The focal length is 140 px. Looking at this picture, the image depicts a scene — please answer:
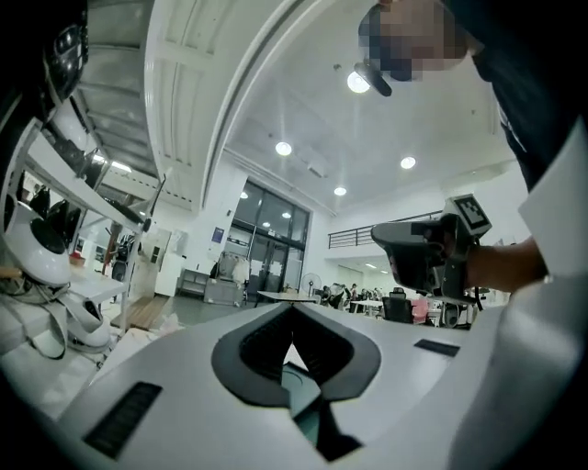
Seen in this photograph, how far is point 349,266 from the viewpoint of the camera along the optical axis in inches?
278.00

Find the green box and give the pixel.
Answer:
(299, 390)

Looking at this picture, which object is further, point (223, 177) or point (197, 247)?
point (223, 177)

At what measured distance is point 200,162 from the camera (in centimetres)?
168.0

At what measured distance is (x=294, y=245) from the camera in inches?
243.75

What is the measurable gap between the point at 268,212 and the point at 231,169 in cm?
221.9

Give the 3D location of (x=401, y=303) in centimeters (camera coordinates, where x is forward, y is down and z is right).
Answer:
(157.2, 97.1, 158.6)

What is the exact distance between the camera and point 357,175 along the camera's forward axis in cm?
486.6

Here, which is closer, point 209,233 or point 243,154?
point 209,233

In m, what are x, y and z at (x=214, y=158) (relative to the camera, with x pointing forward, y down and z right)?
(1.943, -1.271, -1.237)

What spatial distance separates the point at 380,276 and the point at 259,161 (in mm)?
7904

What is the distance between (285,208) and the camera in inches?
248.39

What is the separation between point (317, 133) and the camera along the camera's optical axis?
362.5 cm

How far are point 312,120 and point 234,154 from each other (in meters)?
2.808

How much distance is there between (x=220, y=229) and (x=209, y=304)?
7.159 feet

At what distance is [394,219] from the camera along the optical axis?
4.795 m

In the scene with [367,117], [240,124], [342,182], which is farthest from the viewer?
[342,182]

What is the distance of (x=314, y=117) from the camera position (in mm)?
3153
